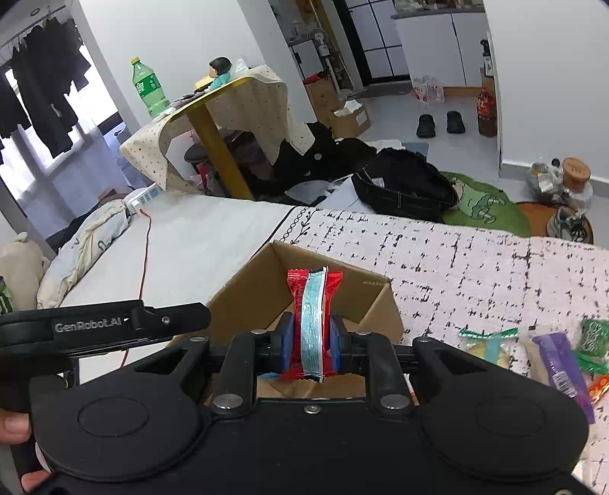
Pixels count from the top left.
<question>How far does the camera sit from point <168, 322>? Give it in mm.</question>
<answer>148 mm</answer>
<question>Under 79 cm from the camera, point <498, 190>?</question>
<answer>No</answer>
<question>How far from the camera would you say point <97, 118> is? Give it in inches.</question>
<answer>75.3 in</answer>
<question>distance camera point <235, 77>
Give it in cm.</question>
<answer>67.1 cm</answer>
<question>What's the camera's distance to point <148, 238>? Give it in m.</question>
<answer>0.708 m</answer>
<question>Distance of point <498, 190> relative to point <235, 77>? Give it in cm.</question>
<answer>108.0 cm</answer>
